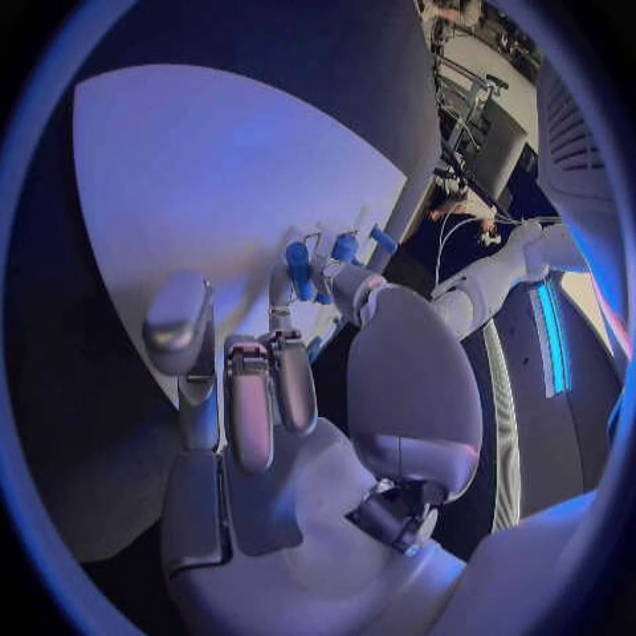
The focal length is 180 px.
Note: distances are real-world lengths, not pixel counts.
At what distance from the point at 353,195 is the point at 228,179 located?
13.1 centimetres

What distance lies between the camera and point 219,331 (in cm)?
11.8

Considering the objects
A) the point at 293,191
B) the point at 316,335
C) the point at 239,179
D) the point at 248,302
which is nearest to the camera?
the point at 239,179

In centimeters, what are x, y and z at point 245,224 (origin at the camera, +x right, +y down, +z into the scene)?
(-3.7, -4.1, 9.0)

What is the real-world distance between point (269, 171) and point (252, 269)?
0.170ft

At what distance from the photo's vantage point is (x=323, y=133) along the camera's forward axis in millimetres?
90

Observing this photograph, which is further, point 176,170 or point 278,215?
point 278,215

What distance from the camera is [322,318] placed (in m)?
0.324

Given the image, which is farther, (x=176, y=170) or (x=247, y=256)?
(x=247, y=256)

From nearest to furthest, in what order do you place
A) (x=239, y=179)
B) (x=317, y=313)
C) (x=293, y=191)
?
(x=239, y=179) → (x=293, y=191) → (x=317, y=313)

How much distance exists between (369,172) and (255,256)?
139 millimetres

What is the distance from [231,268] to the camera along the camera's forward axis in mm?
98

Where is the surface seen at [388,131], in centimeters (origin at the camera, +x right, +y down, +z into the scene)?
(8.0, -15.8, 14.1)

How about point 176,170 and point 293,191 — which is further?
point 293,191

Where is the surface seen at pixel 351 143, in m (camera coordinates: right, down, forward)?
(0.030, -0.109, 0.113)

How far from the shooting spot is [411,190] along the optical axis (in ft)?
1.146

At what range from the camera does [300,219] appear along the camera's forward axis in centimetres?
12.3

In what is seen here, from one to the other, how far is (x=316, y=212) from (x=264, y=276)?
5.7 cm

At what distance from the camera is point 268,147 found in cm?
7.2

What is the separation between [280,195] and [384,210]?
0.230 m

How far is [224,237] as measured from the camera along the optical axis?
84mm

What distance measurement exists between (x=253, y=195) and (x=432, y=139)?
1.436 ft

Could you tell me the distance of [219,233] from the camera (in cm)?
8.0
